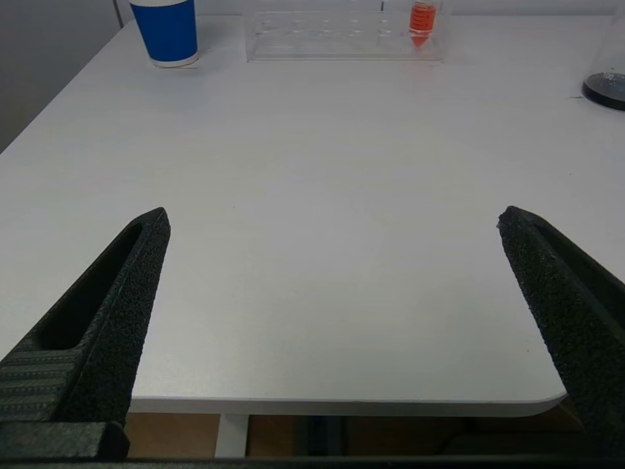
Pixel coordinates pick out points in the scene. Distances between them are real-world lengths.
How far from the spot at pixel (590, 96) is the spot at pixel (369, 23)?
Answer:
12.0 inches.
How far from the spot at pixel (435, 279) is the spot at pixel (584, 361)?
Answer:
7.4 inches.
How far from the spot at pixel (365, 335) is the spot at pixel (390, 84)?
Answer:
13.1 inches.
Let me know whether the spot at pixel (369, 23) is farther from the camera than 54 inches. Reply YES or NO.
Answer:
NO.
